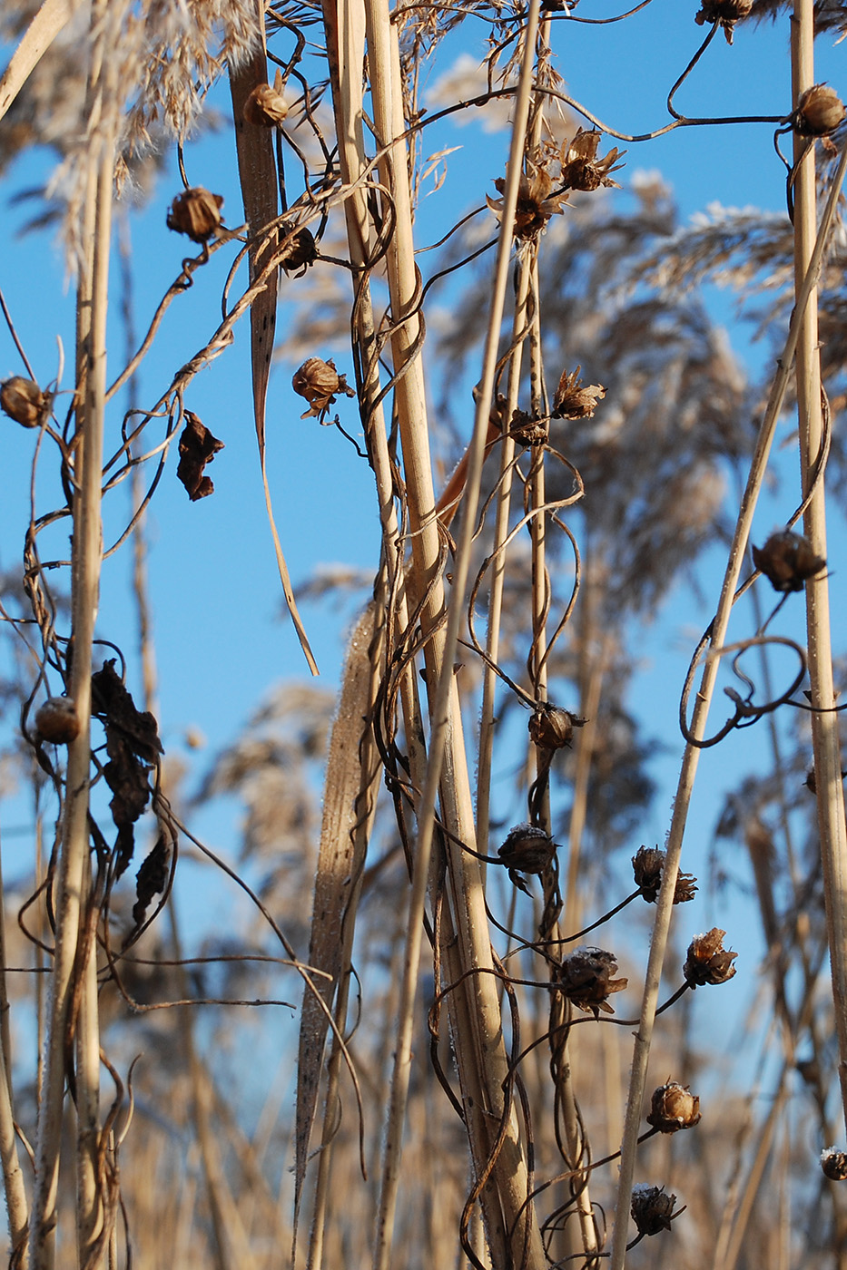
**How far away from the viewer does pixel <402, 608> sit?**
about 430 millimetres

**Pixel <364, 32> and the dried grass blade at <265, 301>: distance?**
about 77 millimetres

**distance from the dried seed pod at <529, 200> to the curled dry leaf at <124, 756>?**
about 182 millimetres

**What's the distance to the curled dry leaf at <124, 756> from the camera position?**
about 386 millimetres

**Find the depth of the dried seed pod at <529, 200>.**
about 433 millimetres

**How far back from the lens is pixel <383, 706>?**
about 422 millimetres

